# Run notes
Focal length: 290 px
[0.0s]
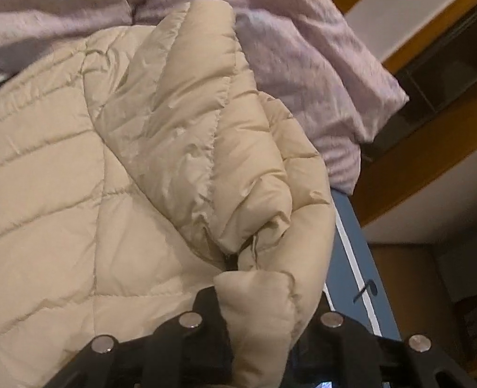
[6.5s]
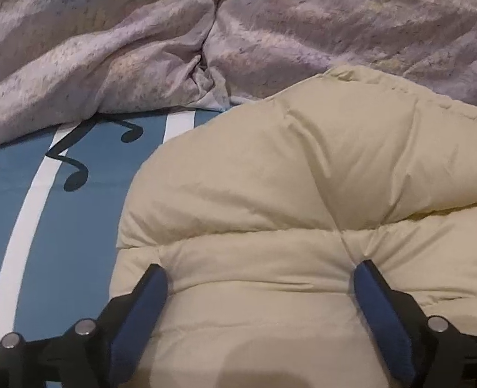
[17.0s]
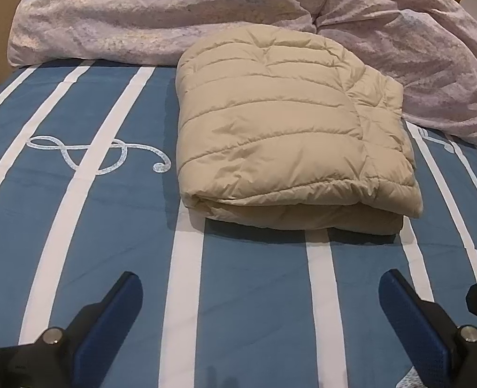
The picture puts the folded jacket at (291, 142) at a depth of 24.5 cm.
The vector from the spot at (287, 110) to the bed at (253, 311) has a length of 18.7 cm.
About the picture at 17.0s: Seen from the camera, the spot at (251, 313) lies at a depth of 23.4 cm.
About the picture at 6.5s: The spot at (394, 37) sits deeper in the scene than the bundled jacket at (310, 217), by 10.8 cm.
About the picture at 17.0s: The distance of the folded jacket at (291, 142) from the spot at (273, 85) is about 8.4 cm.
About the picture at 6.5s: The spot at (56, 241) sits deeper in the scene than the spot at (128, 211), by 5.7 cm.
